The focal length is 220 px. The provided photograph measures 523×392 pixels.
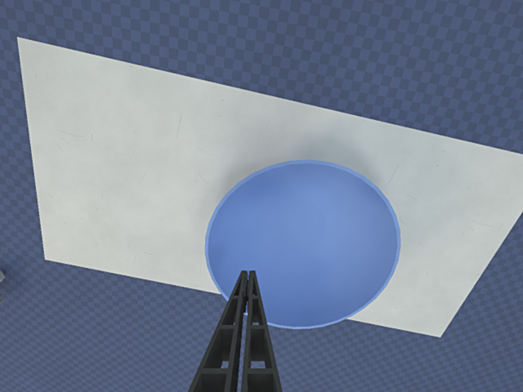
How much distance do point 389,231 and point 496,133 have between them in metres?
0.154

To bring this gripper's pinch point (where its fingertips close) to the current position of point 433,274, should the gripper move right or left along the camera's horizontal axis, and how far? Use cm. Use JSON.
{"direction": "right", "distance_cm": 22.7}

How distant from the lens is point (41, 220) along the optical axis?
26.7 centimetres

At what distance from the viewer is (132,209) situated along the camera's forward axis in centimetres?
25.9

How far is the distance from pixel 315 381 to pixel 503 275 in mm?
299

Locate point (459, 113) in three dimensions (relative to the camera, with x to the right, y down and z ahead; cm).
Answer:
(19.5, -8.1, 21.4)

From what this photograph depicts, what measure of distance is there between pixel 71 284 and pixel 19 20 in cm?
30.2

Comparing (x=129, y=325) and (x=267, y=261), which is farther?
(x=129, y=325)

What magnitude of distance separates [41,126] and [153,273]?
20.5cm

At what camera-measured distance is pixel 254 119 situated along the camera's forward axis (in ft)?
0.729

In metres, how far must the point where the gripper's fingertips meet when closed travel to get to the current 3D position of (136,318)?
0.262

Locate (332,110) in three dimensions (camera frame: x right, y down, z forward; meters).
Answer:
(0.071, -0.086, 0.217)

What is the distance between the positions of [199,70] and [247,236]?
0.586 feet

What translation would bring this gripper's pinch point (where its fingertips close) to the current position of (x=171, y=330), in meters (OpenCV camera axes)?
(-0.123, 0.138, 0.163)

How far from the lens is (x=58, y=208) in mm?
261

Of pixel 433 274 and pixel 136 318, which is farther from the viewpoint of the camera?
pixel 136 318

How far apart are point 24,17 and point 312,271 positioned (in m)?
0.385

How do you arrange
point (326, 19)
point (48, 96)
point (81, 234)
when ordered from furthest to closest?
point (81, 234) > point (48, 96) > point (326, 19)

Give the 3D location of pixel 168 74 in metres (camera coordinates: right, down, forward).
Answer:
(-0.090, -0.118, 0.212)

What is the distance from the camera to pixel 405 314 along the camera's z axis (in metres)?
0.295

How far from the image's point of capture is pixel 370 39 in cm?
19.7

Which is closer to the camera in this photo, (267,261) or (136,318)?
(267,261)

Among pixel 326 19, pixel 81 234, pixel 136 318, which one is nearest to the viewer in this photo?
pixel 326 19

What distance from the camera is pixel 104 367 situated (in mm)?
349

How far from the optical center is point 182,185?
0.247 metres

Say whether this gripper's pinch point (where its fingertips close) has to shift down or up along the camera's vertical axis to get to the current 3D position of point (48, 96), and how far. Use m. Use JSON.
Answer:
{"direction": "up", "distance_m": 0.161}

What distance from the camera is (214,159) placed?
236 mm
